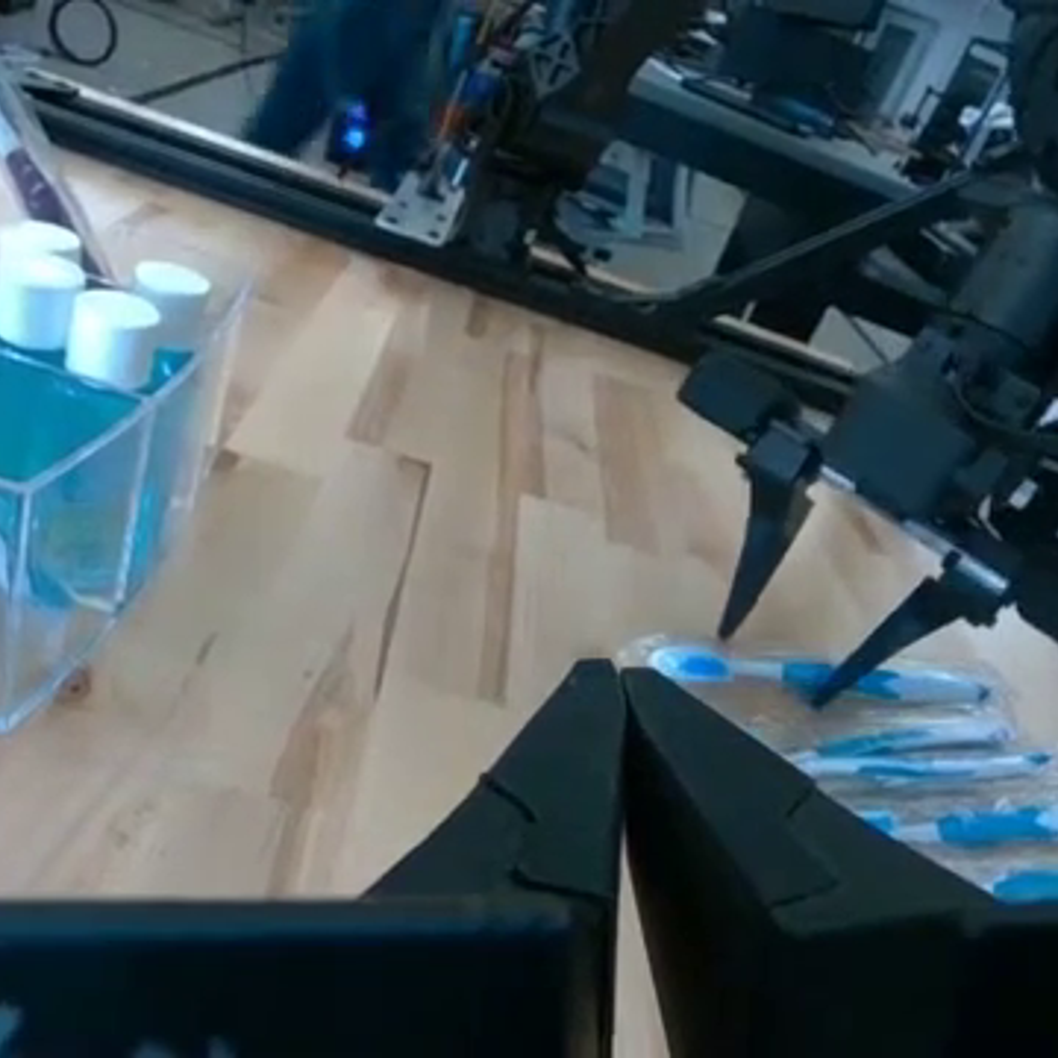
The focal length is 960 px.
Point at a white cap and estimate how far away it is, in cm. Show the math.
Location: (116, 318)
Edge pixels: (106, 381), (120, 291)
Size in the image = sqrt((120 - 106)^2 + (381 - 291)^2) = 91 px
Physical size ≈ 2.5 cm
Depth = focal length * physical size / size in the image = 960 * 2.5 / 91 = 26.4 cm
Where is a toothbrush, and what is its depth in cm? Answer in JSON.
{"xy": [703, 659], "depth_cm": 38.2}
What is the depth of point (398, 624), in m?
0.345
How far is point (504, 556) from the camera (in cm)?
40.5
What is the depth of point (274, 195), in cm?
66.9
